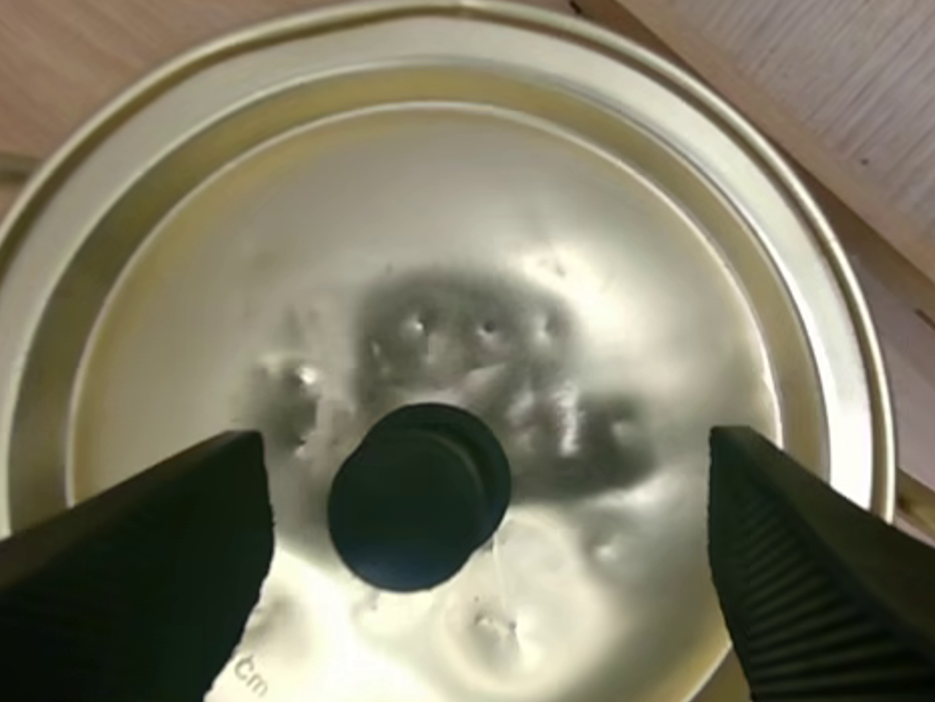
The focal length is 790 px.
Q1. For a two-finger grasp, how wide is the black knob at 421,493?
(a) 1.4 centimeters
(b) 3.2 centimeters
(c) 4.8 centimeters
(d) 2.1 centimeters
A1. b

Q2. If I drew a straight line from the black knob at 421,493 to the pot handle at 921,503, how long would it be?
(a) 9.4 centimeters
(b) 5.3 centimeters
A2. a

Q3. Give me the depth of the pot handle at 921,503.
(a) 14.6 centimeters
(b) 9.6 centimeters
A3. a

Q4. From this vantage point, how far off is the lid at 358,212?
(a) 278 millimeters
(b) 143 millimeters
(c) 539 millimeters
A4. b

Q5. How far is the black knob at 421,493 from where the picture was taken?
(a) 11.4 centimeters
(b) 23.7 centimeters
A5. a

